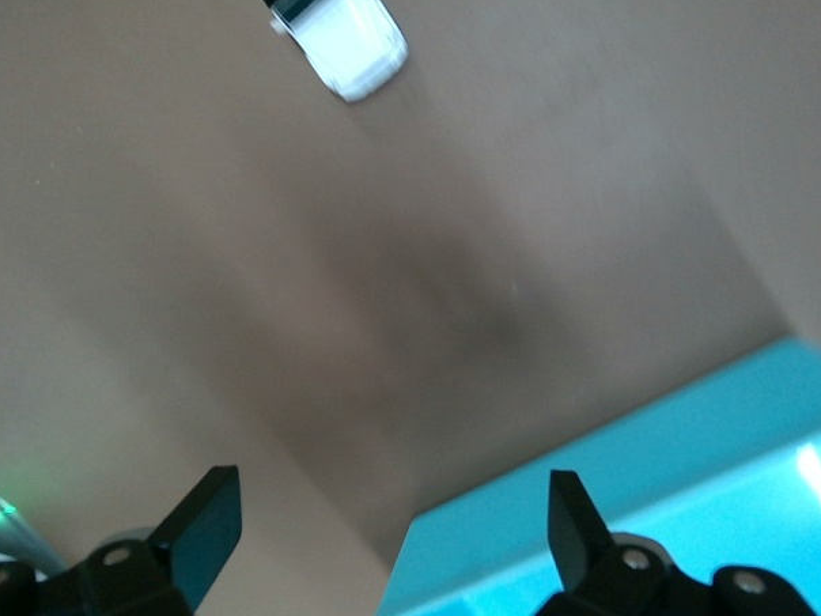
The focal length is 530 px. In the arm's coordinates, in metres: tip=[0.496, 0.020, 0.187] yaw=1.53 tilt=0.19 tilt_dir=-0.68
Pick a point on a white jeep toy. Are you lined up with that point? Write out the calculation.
White jeep toy: pixel (335, 23)
Where the gripper would land: (447, 305)
Error right in the image ~ -0.056 m
Error up in the image ~ 0.164 m
Image right, in the arm's axes = (cos(yaw), sin(yaw)) = (cos(1.53), sin(1.53)) = (0.041, 0.999)
Image up, in the arm's axes = (-sin(yaw), cos(yaw)) = (-0.999, 0.041)
Move = error right * image right + error up * image up = -0.056 * (0.041, 0.999) + 0.164 * (-0.999, 0.041) = (-0.166, -0.049) m
Target = tip + move = (0.496, 0.020) + (-0.166, -0.049) = (0.330, -0.029) m
Length of the move = sqrt((-0.166)**2 + (-0.049)**2) = 0.173 m
Lined up (within 0.02 m)? 0.173 >= 0.02, so no
